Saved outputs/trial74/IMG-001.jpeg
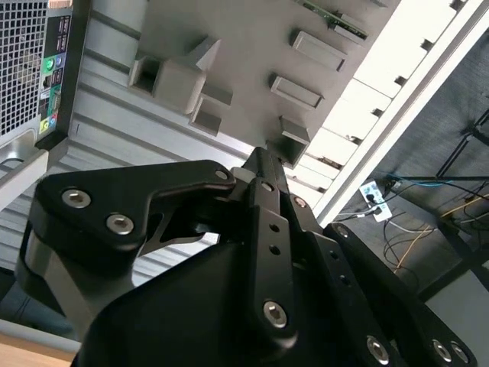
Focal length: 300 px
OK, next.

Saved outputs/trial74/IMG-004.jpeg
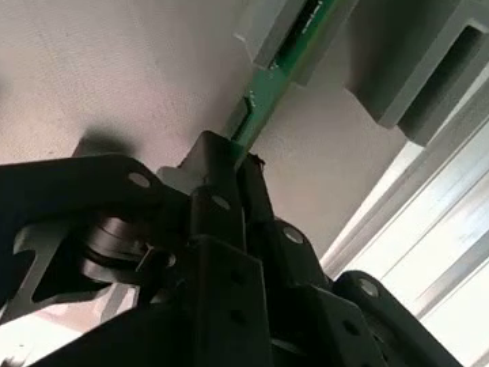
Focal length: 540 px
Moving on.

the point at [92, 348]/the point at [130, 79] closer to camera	the point at [92, 348]
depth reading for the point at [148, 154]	0.164 m
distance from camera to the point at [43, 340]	0.208 m
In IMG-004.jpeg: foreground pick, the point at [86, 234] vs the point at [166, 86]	the point at [86, 234]
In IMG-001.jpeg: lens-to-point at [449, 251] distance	1.499 m
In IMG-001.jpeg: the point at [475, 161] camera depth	1.233 m
